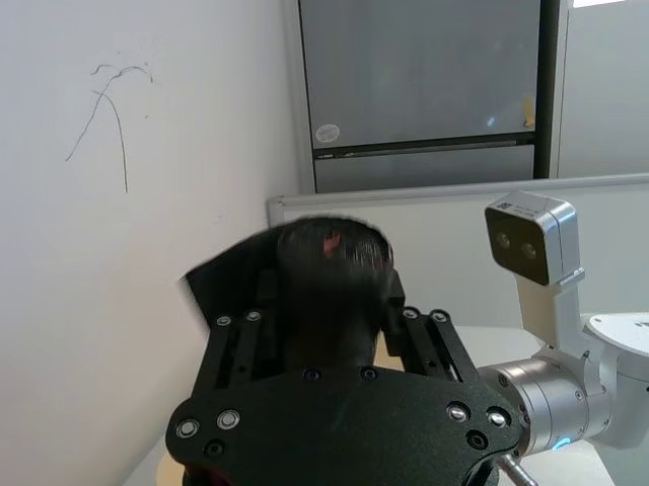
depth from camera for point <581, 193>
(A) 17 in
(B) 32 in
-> (B) 32 in
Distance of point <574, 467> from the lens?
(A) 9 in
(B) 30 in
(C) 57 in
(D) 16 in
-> (D) 16 in
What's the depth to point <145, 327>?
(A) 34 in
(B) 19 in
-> (B) 19 in
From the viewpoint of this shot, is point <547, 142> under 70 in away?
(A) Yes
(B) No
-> (A) Yes
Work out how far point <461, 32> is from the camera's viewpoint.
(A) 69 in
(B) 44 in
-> (B) 44 in
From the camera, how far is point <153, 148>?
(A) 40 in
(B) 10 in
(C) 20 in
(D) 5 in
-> (C) 20 in
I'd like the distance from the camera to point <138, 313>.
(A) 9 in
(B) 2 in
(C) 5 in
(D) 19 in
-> (D) 19 in
